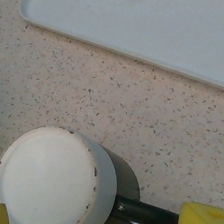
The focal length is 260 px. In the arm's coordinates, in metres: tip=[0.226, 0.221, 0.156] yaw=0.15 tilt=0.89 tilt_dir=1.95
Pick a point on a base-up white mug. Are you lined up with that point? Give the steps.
Base-up white mug: at (52, 183)
Spot straight below the gripper: (128, 222)
Gap right in the image ≈ -0.036 m
Gap up in the image ≈ 0.020 m
Image right, in the arm's axes = (cos(yaw), sin(yaw)) = (cos(0.15), sin(0.15)) = (0.989, 0.149)
Image up, in the arm's axes = (-sin(yaw), cos(yaw)) = (-0.149, 0.989)
Move = gap right * image right + gap up * image up = -0.036 * (0.989, 0.149) + 0.020 * (-0.149, 0.989) = (-0.039, 0.014) m
Goal = tip + move = (0.226, 0.221) + (-0.039, 0.014) = (0.187, 0.235) m
Length of the move = sqrt((-0.039)^2 + 0.014^2) = 0.041 m
Lined up (within 0.02 m)? 0.041 >= 0.02, so no
